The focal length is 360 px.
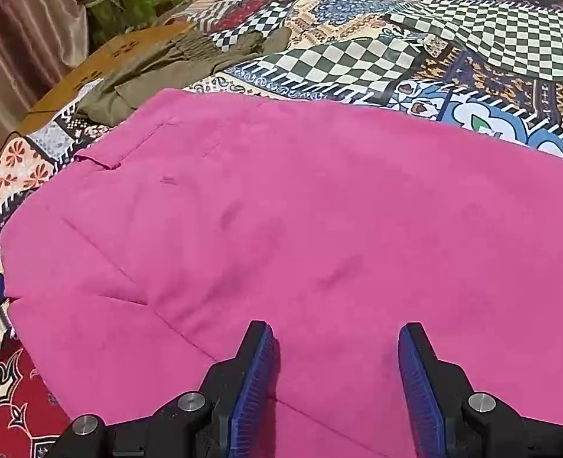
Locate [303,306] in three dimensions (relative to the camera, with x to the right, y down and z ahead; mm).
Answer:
(8, 29, 132)

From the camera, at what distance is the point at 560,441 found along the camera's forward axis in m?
0.052

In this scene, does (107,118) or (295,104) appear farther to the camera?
(107,118)

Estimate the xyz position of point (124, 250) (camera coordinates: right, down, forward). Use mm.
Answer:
(-69, 9, 151)

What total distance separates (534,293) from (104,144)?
260 millimetres

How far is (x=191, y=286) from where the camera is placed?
140mm

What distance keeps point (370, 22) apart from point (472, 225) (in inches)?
11.66

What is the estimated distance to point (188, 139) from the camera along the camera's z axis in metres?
0.210

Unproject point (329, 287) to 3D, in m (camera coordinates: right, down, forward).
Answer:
(0.018, 0.022, 0.137)

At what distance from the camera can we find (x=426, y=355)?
8.9 centimetres

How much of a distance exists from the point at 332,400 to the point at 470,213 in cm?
11.2

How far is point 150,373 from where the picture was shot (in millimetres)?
121

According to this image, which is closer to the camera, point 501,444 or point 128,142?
point 501,444

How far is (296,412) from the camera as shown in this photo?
0.106 meters

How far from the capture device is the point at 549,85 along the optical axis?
0.274 meters

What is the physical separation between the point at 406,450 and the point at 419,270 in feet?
0.236

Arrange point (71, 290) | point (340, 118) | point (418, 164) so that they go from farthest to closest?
point (340, 118) > point (418, 164) > point (71, 290)

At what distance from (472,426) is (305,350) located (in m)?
0.067

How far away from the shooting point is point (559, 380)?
9.5 centimetres

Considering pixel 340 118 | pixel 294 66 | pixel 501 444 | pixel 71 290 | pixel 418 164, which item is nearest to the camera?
pixel 501 444

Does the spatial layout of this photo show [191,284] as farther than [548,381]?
Yes

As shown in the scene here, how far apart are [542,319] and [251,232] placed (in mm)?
129

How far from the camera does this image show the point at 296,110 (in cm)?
22.2
